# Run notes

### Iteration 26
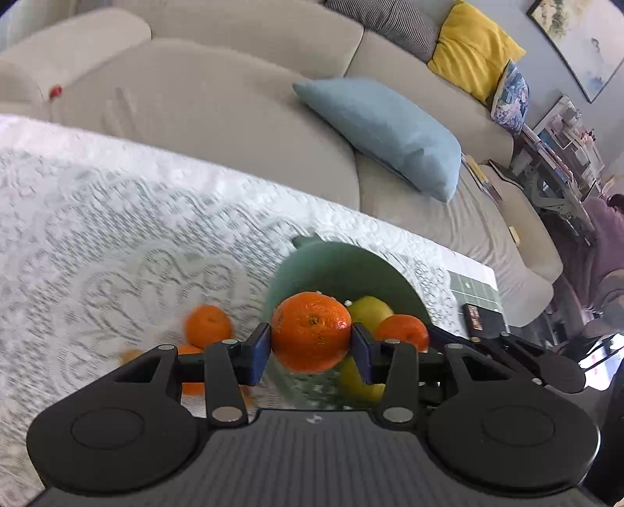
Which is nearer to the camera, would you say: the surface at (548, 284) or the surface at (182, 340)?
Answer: The surface at (182, 340).
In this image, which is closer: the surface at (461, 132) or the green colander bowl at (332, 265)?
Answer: The green colander bowl at (332, 265).
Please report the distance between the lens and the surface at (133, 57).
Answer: 512 millimeters.

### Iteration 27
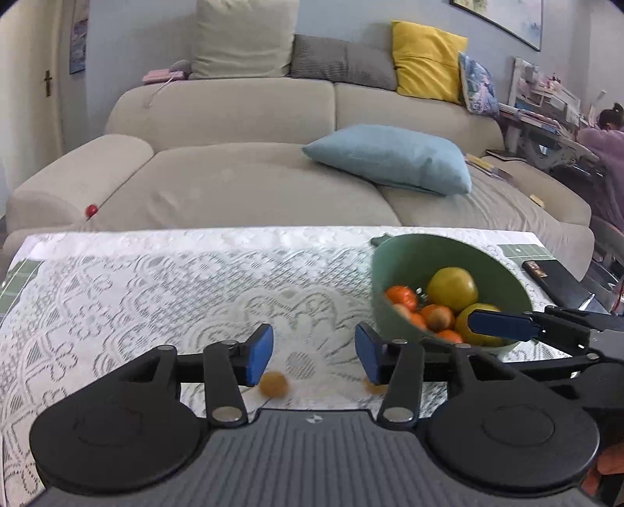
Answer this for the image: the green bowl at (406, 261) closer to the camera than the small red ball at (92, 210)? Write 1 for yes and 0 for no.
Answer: 1

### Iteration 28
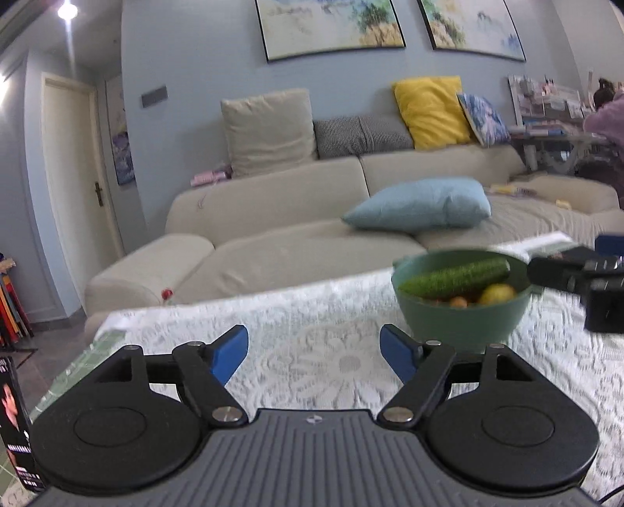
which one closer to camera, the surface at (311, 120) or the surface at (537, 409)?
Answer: The surface at (537, 409).
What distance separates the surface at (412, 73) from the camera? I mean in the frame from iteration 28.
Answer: 1334 millimeters.
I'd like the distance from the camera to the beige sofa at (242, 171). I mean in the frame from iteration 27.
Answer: 699 millimeters.
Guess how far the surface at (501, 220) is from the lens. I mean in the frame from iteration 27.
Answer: 683 millimeters.
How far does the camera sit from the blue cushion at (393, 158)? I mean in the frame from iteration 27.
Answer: 686 millimeters.
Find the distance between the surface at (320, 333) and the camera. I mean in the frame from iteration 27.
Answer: 319 millimeters.
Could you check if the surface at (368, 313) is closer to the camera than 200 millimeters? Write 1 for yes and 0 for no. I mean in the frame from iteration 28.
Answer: 0
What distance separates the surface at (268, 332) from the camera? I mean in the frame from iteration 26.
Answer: 139 millimeters.
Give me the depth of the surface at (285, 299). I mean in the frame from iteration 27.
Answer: 360 millimeters.
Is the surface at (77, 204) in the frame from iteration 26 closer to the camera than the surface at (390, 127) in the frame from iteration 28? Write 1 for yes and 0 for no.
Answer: 1
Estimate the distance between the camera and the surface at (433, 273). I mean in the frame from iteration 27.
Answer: 376 millimeters.
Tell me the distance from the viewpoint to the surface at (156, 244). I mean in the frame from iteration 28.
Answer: 1070 millimeters.
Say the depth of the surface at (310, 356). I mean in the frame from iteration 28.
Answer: 377 millimeters.
